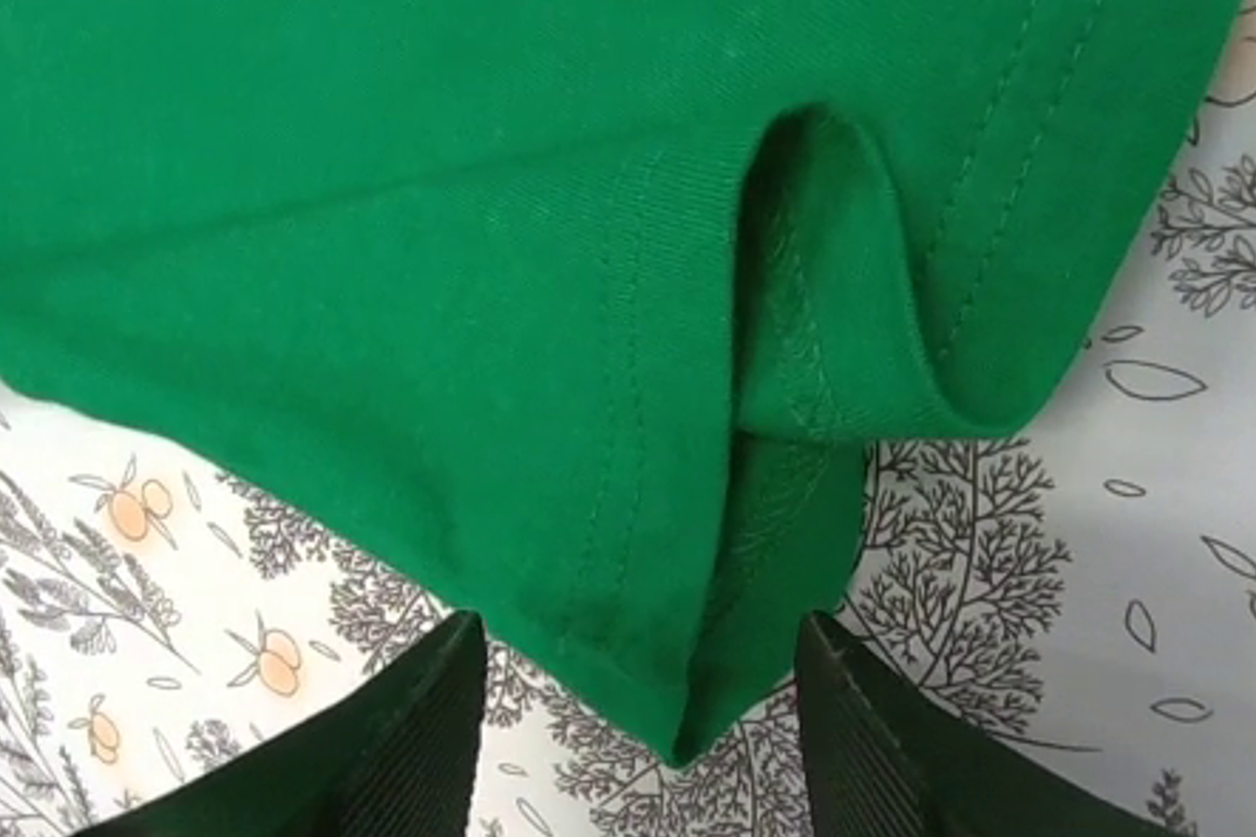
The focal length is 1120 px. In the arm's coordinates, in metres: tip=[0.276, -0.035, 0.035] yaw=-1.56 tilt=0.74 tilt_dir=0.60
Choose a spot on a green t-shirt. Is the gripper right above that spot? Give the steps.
Green t-shirt: at (548, 171)
Where the gripper would land: (652, 625)
Offset right in the picture ≈ -0.018 m
Offset up in the picture ≈ 0.060 m
Picture right, in the arm's axes = (cos(yaw), sin(yaw)) = (cos(-1.56), sin(-1.56)) = (0.011, -1.000)
Picture up, in the arm's axes = (-sin(yaw), cos(yaw)) = (1.000, 0.011)
Move = offset right × picture right + offset up × picture up = -0.018 × (0.011, -1.000) + 0.060 × (1.000, 0.011) = (0.060, 0.019) m
New position = tip + move = (0.276, -0.035) + (0.060, 0.019) = (0.336, -0.016) m
Length of the move = √(0.060² + 0.019²) = 0.063 m
Lined up (within 0.02 m)? 0.063 ≥ 0.02, so no
